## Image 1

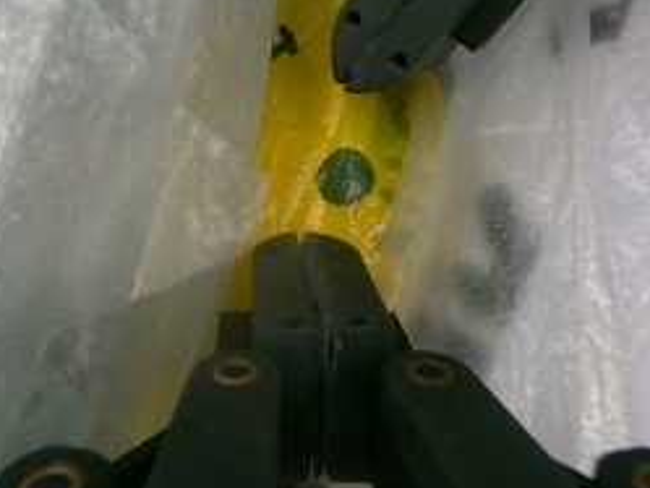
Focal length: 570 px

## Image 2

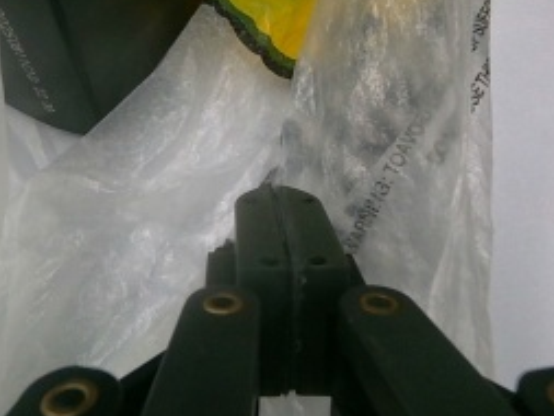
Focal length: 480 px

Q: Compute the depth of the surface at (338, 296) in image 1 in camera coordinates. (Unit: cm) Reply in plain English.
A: Close to 8.4 cm.
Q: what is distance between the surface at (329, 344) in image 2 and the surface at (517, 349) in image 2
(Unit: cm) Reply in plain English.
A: ~6.6 cm
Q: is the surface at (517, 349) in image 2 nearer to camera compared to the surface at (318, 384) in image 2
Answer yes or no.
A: No.
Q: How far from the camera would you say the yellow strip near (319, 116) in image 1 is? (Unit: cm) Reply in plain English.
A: Close to 13.2 cm.
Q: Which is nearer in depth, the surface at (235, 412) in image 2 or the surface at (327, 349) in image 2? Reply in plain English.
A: Going with the surface at (235, 412) in image 2.
